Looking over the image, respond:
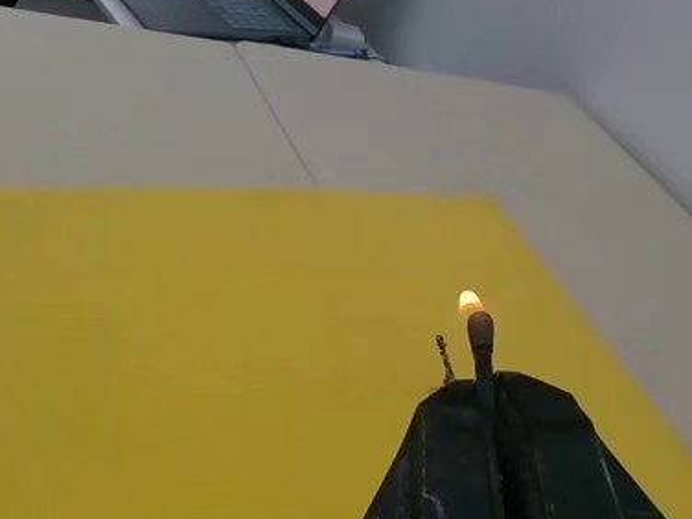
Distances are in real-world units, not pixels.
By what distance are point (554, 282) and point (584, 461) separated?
391 millimetres

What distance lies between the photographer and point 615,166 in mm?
670

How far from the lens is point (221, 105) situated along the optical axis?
1.679 ft

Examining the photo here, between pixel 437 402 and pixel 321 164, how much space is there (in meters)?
0.419

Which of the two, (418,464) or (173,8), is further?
(173,8)

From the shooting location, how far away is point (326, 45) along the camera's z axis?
105.6cm

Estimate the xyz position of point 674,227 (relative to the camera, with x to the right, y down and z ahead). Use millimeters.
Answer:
(286, -29, 606)

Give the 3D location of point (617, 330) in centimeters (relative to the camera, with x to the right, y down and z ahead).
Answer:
(17.4, 4.5, 44.6)

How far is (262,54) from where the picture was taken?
0.604 m

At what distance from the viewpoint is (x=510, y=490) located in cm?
7.1

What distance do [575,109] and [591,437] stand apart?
0.741 metres

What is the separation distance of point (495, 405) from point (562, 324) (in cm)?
34.8

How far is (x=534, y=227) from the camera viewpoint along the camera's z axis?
51.7 centimetres

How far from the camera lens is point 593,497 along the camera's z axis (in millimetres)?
65

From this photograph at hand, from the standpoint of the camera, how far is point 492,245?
457mm

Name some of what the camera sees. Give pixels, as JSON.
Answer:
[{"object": "burning match", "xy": [477, 334]}]
